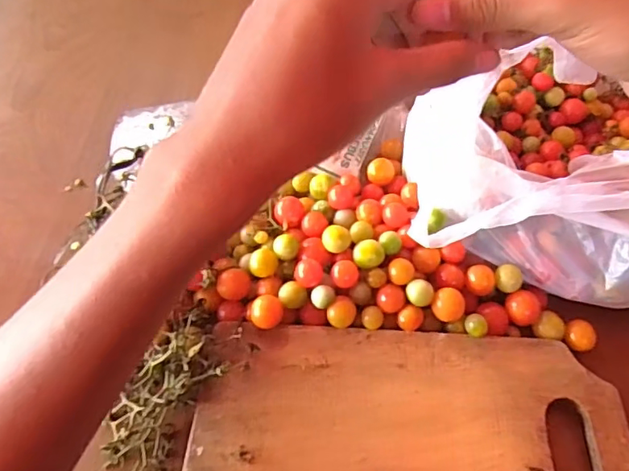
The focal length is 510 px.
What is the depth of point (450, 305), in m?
0.32
